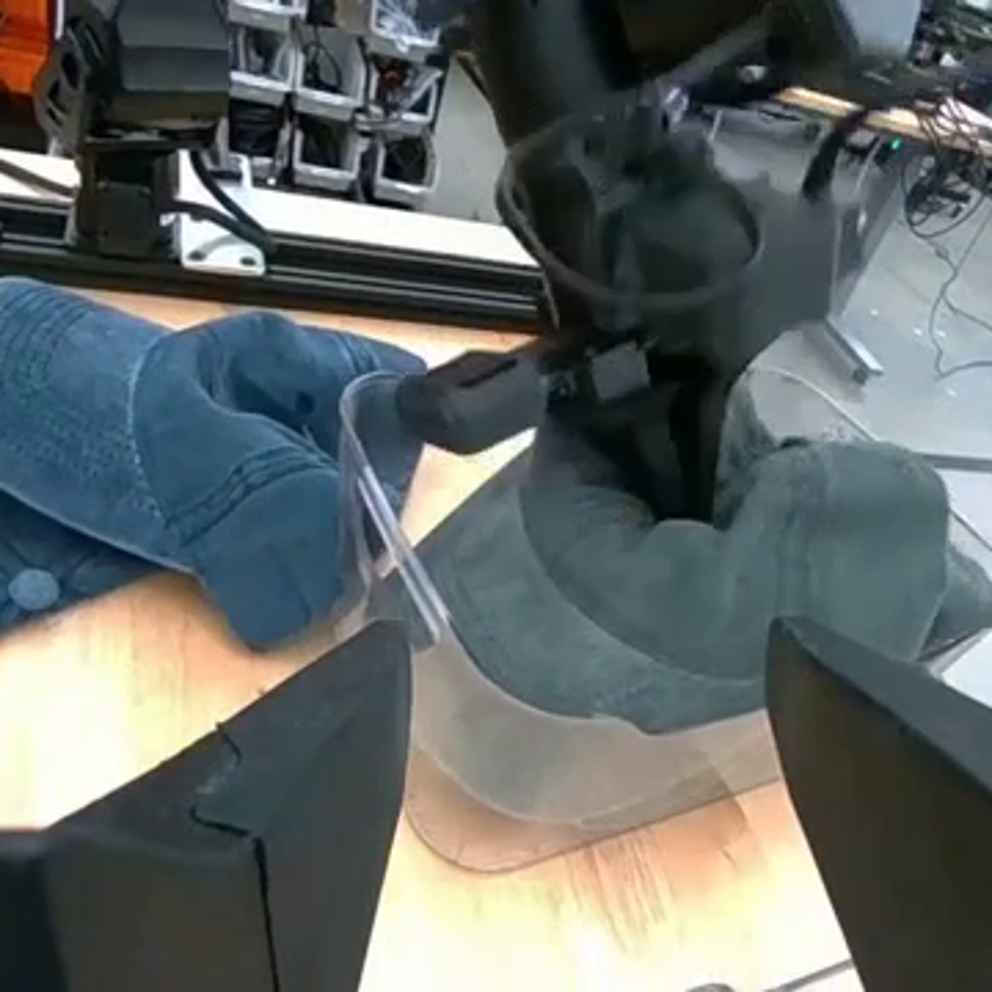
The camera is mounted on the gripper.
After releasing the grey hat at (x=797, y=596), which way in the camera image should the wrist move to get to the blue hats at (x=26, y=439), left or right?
left

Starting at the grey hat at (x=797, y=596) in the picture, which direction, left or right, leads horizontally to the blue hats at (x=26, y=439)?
left

